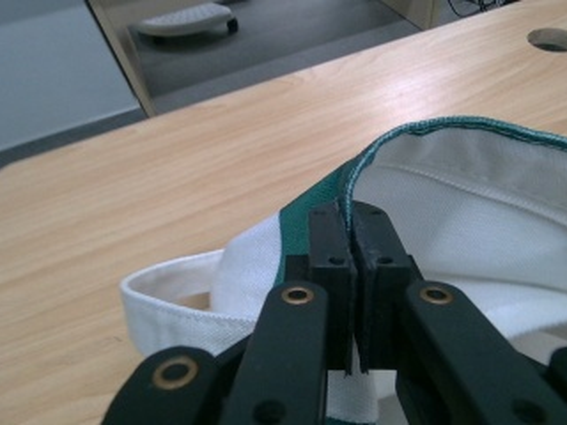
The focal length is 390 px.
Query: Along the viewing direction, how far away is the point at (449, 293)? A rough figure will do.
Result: 7 centimetres
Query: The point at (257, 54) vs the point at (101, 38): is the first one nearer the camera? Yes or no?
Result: no
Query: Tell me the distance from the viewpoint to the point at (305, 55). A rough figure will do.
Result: 154 centimetres
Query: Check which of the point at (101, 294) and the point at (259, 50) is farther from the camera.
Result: the point at (259, 50)
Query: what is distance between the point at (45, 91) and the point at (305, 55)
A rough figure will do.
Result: 92 centimetres
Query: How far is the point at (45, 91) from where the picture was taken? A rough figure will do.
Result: 121 centimetres
